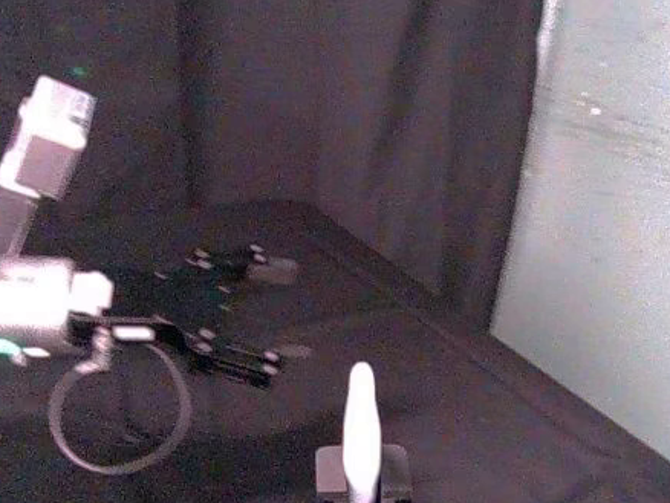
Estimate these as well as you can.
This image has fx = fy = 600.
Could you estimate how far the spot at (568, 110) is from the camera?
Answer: From the lens, the spot at (568, 110) is about 84.2 cm away.
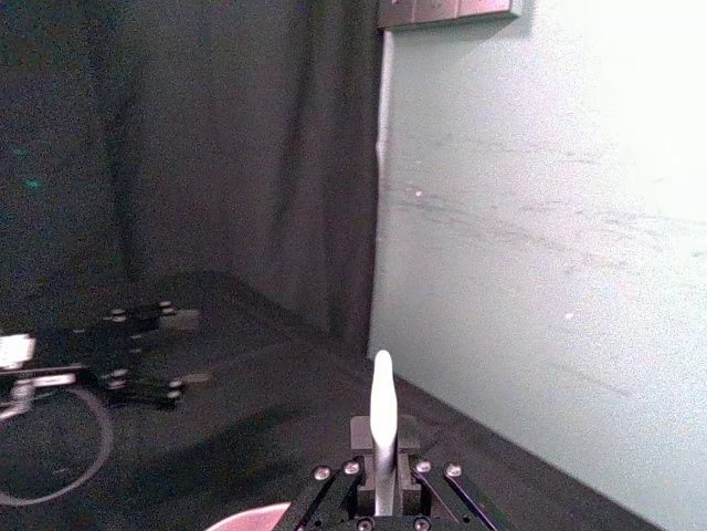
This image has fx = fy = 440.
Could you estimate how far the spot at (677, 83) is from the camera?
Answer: From the lens, the spot at (677, 83) is about 54.5 cm away.
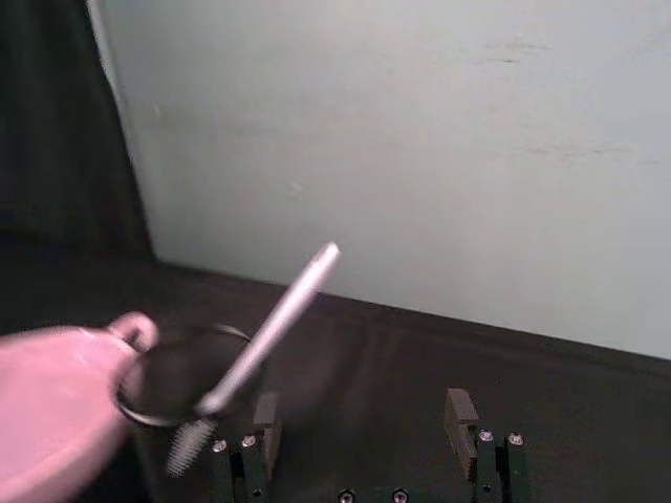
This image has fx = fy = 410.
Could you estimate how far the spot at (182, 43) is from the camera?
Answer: From the lens, the spot at (182, 43) is about 79.2 cm away.
